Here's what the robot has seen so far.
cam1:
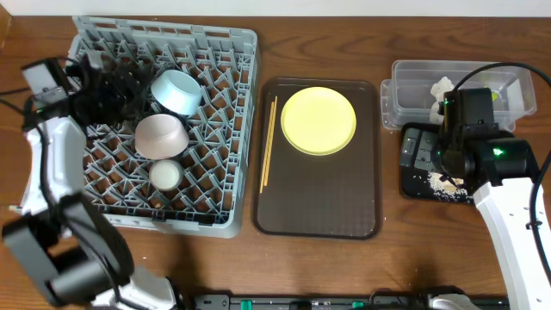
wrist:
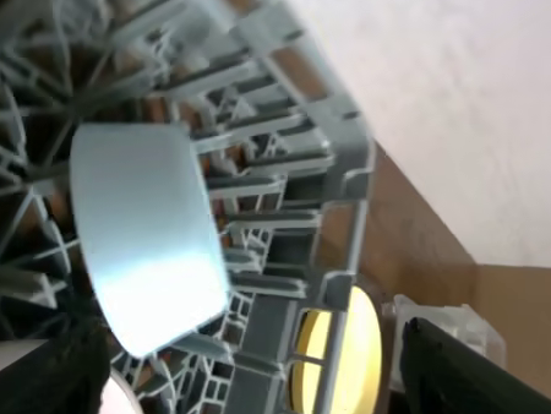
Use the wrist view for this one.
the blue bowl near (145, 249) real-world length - 0.102 m
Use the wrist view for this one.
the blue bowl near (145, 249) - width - 0.055 m
